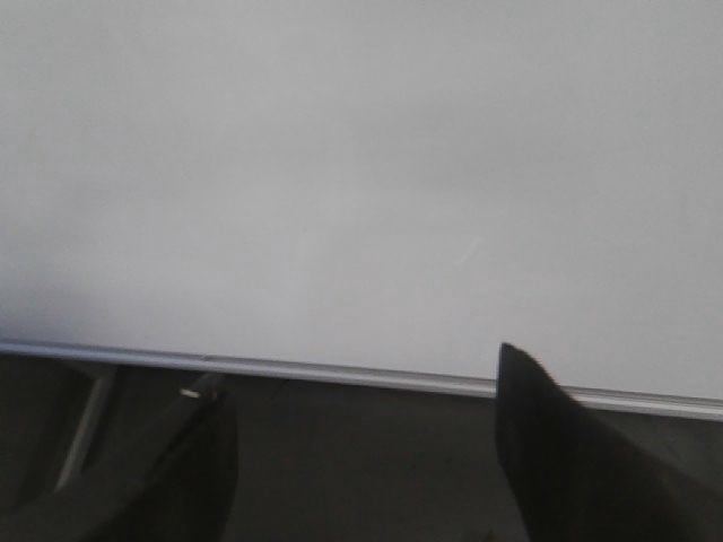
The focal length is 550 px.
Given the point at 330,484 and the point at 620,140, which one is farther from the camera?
the point at 330,484

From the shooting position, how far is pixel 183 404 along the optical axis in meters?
0.097

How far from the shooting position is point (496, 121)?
0.321 meters

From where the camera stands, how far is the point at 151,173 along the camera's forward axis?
1.312ft

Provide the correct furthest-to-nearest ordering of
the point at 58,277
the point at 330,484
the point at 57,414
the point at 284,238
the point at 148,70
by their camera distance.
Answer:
the point at 57,414, the point at 330,484, the point at 58,277, the point at 284,238, the point at 148,70

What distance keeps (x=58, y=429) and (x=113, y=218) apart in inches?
39.05

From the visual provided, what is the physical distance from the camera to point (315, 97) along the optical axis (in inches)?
13.42

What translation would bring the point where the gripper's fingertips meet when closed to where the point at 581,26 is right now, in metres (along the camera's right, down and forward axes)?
(0.111, -0.151, 0.171)

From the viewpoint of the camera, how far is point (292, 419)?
3.818 ft

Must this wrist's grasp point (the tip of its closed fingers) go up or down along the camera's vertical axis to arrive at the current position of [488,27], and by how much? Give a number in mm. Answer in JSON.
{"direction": "up", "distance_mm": 155}

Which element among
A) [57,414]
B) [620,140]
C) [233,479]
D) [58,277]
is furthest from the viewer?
[57,414]

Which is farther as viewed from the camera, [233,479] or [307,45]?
[307,45]

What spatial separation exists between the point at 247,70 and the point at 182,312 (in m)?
0.219

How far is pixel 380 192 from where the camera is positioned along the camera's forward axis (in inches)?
14.26

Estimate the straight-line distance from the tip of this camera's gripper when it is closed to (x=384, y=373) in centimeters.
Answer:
34.2

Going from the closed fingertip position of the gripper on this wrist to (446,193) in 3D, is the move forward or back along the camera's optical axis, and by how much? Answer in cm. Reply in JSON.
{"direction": "forward", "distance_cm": 23.5}

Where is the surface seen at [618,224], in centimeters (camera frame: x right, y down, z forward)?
(15.5, -2.0, 33.3)

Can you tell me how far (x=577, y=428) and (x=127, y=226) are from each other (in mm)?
409

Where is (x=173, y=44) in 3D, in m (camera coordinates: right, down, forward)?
(-0.114, -0.132, 0.347)

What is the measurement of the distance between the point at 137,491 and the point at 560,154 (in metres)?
0.301

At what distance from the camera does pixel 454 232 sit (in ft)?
1.192

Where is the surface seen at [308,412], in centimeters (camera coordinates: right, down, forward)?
(-10.2, 32.3, 116.2)

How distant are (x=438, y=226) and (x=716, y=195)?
156mm

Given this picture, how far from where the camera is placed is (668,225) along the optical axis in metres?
0.326

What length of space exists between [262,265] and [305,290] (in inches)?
1.47

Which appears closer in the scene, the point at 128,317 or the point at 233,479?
the point at 233,479

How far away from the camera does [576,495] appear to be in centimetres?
8.0
